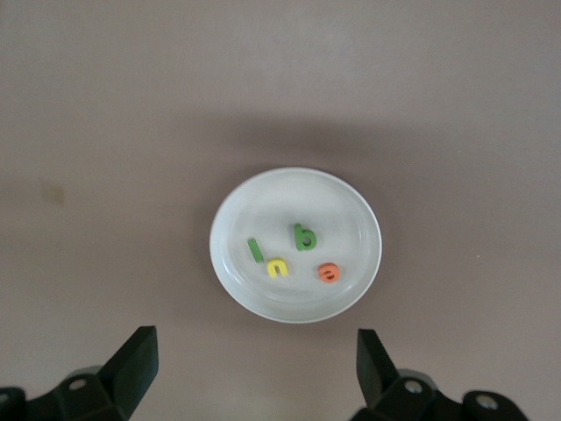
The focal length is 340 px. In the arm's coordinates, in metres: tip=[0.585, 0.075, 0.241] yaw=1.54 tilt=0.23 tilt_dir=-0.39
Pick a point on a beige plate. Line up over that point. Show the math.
Beige plate: at (289, 202)
Spot straight below the gripper: (288, 195)
Offset right in the picture ≈ 0.001 m
Offset up in the picture ≈ -0.009 m
Picture right, in the arm's axes = (cos(yaw), sin(yaw)) = (cos(1.54), sin(1.54)) = (0.031, 1.000)
Picture up, in the arm's axes = (-sin(yaw), cos(yaw)) = (-1.000, 0.031)
Move = offset right × picture right + offset up × picture up = 0.001 × (0.031, 1.000) + (-0.009) × (-1.000, 0.031) = (0.009, 0.001) m
New position = tip + move = (0.585, 0.075) + (0.009, 0.001) = (0.594, 0.076) m
Length of the move = √(0.009² + 0.001²) = 0.009 m
Lined up before the move (within 0.02 m)? 0.009 < 0.02, so yes
